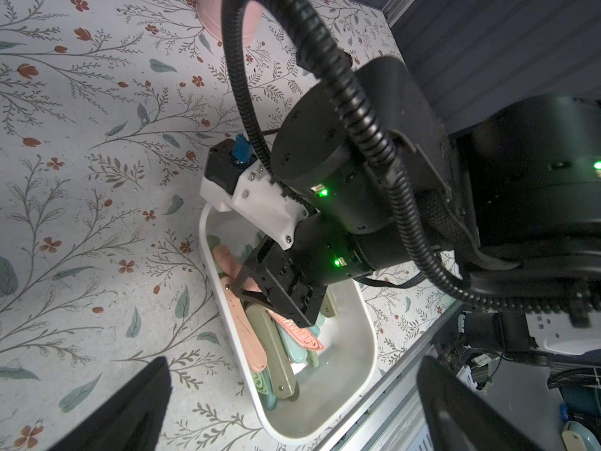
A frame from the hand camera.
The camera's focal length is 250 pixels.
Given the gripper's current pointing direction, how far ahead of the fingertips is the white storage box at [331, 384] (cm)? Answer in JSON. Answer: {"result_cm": 12.8}
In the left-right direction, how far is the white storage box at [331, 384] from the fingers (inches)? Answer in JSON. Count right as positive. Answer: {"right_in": 1.9}
